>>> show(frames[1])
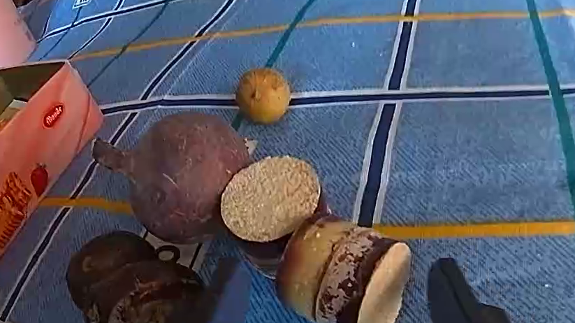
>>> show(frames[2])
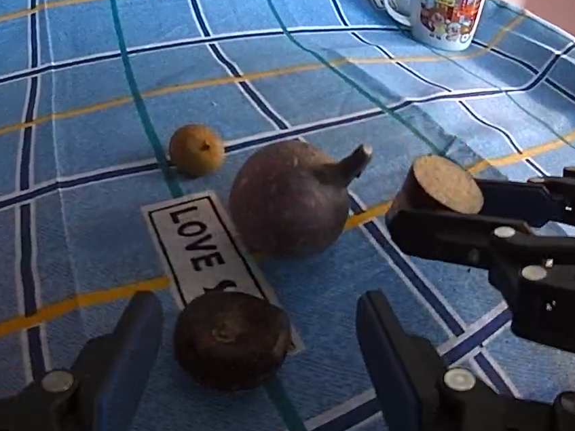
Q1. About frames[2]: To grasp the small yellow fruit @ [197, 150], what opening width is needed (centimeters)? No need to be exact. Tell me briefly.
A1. roughly 3 cm

